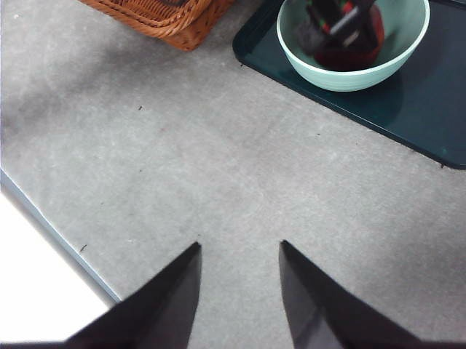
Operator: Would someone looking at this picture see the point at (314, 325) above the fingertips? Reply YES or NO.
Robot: NO
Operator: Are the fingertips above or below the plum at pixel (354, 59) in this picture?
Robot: below
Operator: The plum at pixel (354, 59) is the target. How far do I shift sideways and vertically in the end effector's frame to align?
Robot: right 10.0 centimetres, up 6.1 centimetres
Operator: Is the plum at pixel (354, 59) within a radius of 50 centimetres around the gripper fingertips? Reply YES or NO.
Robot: YES
